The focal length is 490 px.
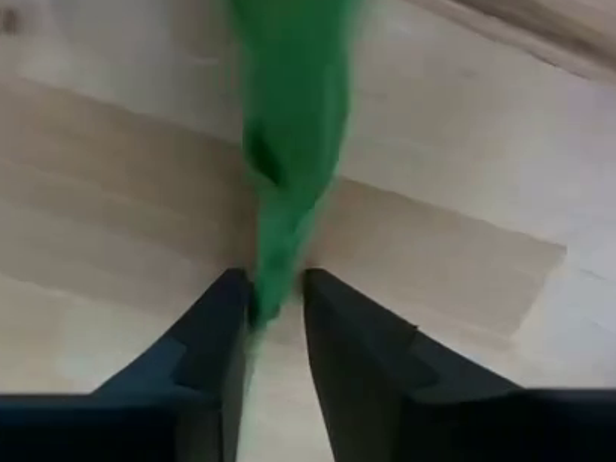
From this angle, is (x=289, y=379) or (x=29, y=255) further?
(x=289, y=379)

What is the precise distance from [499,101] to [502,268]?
0.04 metres

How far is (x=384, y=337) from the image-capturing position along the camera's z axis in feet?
0.25

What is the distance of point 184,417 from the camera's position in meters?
0.03

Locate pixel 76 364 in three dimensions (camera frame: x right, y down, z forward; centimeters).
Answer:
(-5.5, 3.2, 11.1)

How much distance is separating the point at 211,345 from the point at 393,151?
0.177 ft

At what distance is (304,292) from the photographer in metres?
0.11

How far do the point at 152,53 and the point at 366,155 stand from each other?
4.5 centimetres

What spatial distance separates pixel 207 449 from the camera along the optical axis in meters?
0.04

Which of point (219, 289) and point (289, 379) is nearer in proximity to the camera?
point (219, 289)

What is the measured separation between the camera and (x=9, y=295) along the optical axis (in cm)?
10.0

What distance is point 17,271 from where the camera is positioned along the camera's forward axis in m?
0.10

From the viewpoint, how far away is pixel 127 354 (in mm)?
112

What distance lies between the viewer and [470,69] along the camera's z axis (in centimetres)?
9.5

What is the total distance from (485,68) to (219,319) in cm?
6.7

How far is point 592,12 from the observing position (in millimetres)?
94

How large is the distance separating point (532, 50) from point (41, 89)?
9.1 centimetres

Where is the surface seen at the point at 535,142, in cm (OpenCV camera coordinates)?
(4.5, -1.8, 10.4)

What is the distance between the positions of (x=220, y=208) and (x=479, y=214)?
2.15 inches

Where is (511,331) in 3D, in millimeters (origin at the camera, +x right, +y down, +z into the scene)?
(48, 24, 125)
